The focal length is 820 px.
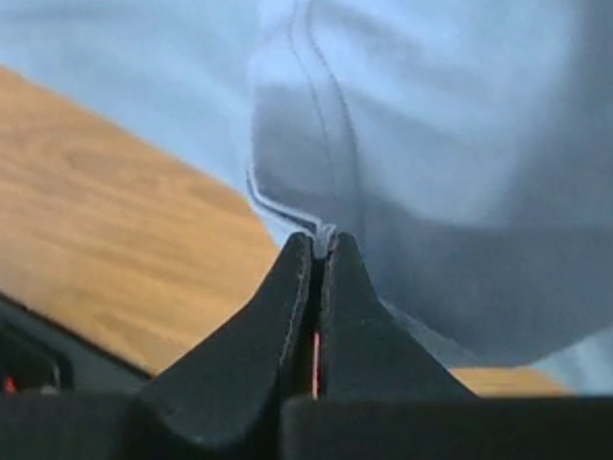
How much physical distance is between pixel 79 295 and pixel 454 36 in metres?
0.34

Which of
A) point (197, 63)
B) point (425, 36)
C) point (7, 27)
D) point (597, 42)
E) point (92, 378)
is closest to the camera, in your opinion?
point (597, 42)

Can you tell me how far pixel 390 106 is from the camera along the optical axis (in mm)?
204

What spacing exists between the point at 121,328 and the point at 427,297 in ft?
1.01

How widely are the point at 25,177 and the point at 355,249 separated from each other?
15.78 inches

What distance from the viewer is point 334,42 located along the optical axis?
0.22 meters

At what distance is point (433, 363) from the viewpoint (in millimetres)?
89

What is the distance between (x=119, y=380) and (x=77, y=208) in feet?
0.33

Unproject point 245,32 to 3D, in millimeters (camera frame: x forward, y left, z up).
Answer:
(314, 24, 77)

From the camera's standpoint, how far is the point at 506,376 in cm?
27.2

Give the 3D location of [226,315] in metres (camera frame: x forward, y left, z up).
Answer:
(0.382, 0.036, -0.039)

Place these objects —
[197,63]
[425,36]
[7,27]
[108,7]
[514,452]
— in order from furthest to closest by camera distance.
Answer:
[7,27]
[108,7]
[197,63]
[425,36]
[514,452]

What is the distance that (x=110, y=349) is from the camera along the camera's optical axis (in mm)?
476

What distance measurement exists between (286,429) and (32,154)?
1.556ft

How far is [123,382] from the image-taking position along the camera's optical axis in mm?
472

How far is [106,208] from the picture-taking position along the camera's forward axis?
0.43 meters

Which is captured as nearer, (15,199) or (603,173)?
(603,173)

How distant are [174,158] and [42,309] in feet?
0.67

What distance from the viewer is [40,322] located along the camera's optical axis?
1.747ft

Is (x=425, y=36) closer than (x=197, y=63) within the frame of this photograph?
Yes

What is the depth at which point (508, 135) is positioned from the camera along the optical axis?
0.19m

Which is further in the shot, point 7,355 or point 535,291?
point 7,355

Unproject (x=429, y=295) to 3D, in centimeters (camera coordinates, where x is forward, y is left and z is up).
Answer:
(18.4, -2.8, -1.4)
